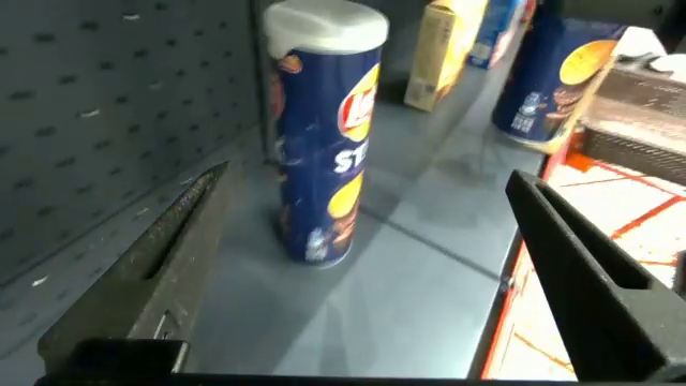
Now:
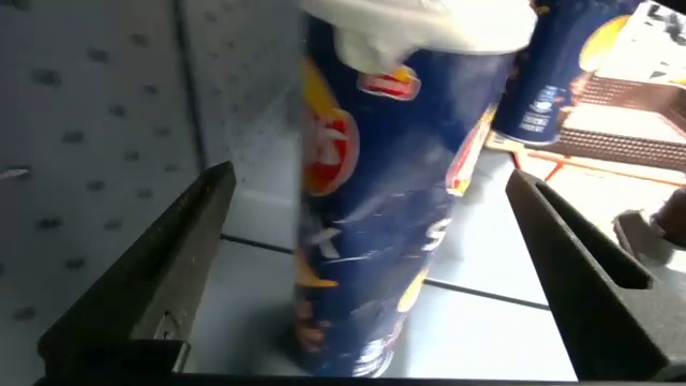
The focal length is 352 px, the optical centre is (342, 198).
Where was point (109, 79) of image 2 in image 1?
[203, 44]
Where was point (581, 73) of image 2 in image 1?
[562, 85]
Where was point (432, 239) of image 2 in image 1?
[338, 164]
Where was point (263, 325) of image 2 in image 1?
[268, 216]
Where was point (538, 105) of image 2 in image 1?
[524, 108]
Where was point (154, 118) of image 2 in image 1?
[228, 70]
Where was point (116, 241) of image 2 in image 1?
[193, 136]
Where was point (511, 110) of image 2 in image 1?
[504, 110]
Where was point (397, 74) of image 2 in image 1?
[289, 60]
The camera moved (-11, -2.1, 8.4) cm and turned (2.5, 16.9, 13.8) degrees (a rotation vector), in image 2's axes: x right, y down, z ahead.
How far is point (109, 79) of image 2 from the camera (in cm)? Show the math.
Same point in image 1: (203, 44)
Lens distortion: small
With the camera's turn undone = (203, 44) rotated by (-2.5, -16.9, -13.8) degrees = (27, 91)
Shift in x = 27 - 109 = -82 px
Pixels from centre = 27 - 342 = -315 px
Depth = (focal length · move right - pixels from centre · move ahead) / shift = (352 · (-11) - (-315) · 8.4) / (-82) = (-3872 - (-2646)) / (-82) = -1226 / (-82) = 15.0 cm
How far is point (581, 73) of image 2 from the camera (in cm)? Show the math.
Same point in image 1: (562, 85)
Lens distortion: small
With the camera's turn undone = (562, 85) rotated by (-2.5, -16.9, -13.8) degrees = (410, 82)
Shift in x = 410 - 581 = -171 px
Pixels from centre = 410 - 342 = 68 px
Depth = (focal length · move right - pixels from centre · move ahead) / shift = (352 · (-11) - 68 · 8.4) / (-171) = (-3872 - 571.2) / (-171) = -4443.2 / (-171) = 26.0 cm
